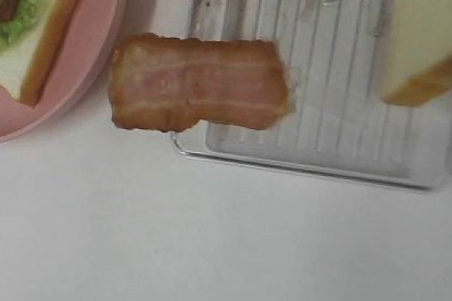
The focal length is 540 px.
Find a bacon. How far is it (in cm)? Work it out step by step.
Pixel: (170, 85)
Endpoints: (197, 121), (202, 41)
Size in the image = √((202 − 197)² + (121 − 41)²) = 80 px
True size ≈ 4.2 cm
Depth = focal length × true size ÷ size in the image = 540 × 4.2 ÷ 80 = 28.4 cm
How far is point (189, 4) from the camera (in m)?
0.331
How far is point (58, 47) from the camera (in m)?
0.349
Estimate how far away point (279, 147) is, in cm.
31.6
